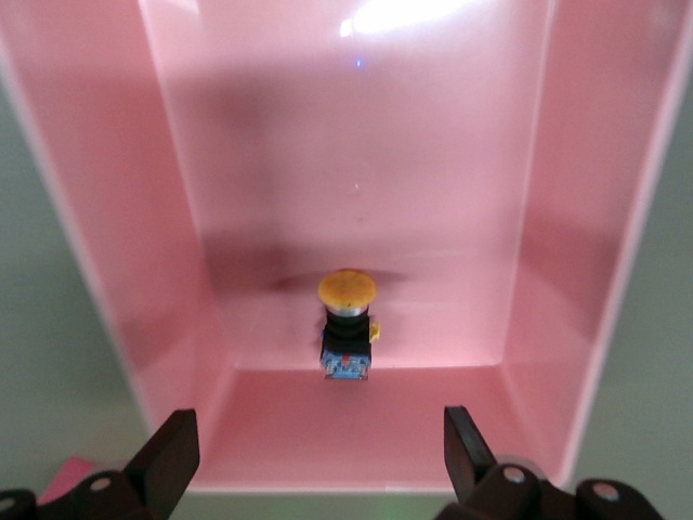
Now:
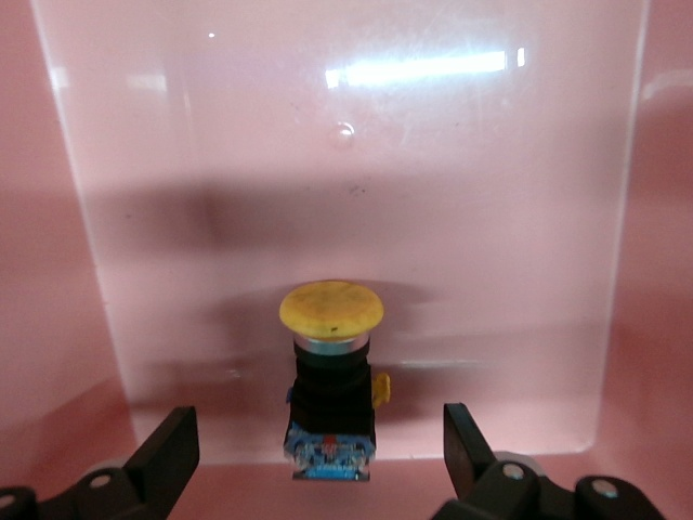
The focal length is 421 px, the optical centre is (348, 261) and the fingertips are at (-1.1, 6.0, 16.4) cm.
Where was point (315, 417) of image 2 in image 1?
[337, 346]
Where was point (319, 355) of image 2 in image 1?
[340, 317]
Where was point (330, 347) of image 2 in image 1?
[346, 312]
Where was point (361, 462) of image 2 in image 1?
[363, 370]
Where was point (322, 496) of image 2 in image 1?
[340, 388]
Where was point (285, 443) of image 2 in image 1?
[320, 360]
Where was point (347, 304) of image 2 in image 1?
[355, 289]
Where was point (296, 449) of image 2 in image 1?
[326, 363]
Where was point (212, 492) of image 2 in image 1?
[278, 385]
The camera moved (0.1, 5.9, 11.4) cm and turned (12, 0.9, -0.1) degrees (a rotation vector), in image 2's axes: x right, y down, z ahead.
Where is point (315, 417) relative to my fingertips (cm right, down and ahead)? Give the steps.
In image 1: (337, 346)
Lens distortion: small, but there's too little parallax to triangulate reliably
Depth ≈ 15.8 cm
Right of the camera = (x - centre x) * depth / focal length = (315 - 348) * 15.8 / 421 = -1.2 cm
Down from the camera = (y - centre y) * depth / focal length = (417 - 261) * 15.8 / 421 = 5.9 cm
From the fingertips = (right, down, depth) - fingertips = (-1.2, 5.9, 15.8) - (-1.1, 6.0, 16.4) = (-0.1, -0.1, -0.6) cm
If I closed now, would that point be between the fingertips? yes
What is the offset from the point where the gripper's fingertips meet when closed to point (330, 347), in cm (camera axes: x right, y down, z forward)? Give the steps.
In image 1: (346, 312)
Lens distortion: small
Corrected for the turn = (346, 312) rotated by (-12, -0.9, 0.1) degrees = (339, 405)
Parallax in y = 405 - 347 = 58 px
Pixels from centre = 405 - 261 = 144 px
Depth = (focal length * move down - pixels from centre * move ahead) / parallax = (421 * 5.9 - 144 * 11.4) / 58 = (2483.9 - 1641.6) / 58 = 842.3 / 58 = 14.5 cm
Right of the camera = (x - centre x) * depth / focal length = (330 - 348) * 14.5 / 421 = -0.6 cm
Down from the camera = (y - centre y) * depth / focal length = (347 - 261) * 14.5 / 421 = 3.0 cm
From the fingertips = (right, down, depth) - fingertips = (-0.6, 3.0, 14.5) - (-1.1, 6.0, 16.4) = (0.5, -3.0, -1.9) cm
If I closed now, would that point be between the fingertips? no
